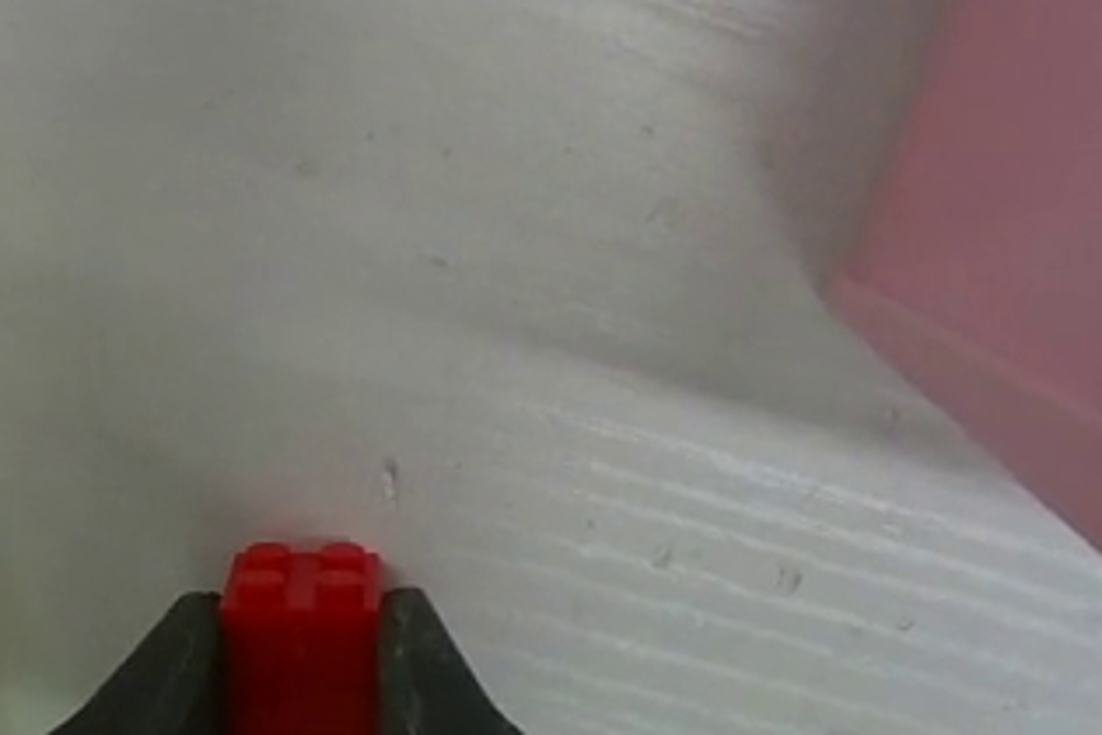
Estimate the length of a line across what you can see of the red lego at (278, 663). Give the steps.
True size ~ 1.3 cm
Opposite edges: (225, 663), (376, 663)
Apparent size = 376 - 225 = 151 px
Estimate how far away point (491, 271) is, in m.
0.142
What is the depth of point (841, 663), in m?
0.149
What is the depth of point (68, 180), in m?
0.144
